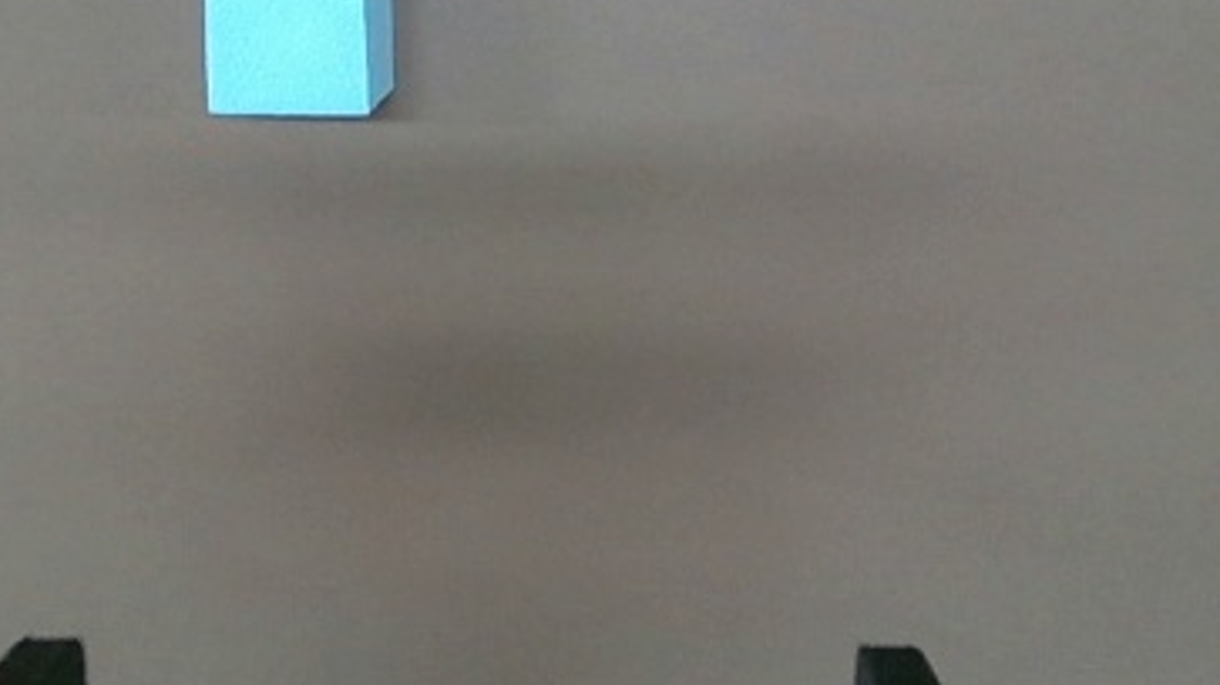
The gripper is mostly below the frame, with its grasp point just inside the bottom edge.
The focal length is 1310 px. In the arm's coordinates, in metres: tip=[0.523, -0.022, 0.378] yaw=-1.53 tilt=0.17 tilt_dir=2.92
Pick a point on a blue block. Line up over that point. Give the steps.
Blue block: pixel (297, 15)
Going straight down, the gripper lands at: (573, 93)
Gap right in the picture ≈ -0.096 m
Gap up in the picture ≈ 0.043 m
Picture right, in the arm's axes = (cos(yaw), sin(yaw)) = (cos(-1.53), sin(-1.53)) = (0.041, -0.999)
Picture up, in the arm's axes = (-sin(yaw), cos(yaw)) = (0.999, 0.041)
Move = gap right × picture right + gap up × picture up = -0.096 × (0.041, -0.999) + 0.043 × (0.999, 0.041) = (0.039, 0.098) m
New position = tip + move = (0.523, -0.022) + (0.039, 0.098) = (0.562, 0.076) m
Distance to move = √(0.039² + 0.098²) = 0.105 m
Lined up before the move (within 0.02 m)? 0.105 ≥ 0.02, so no
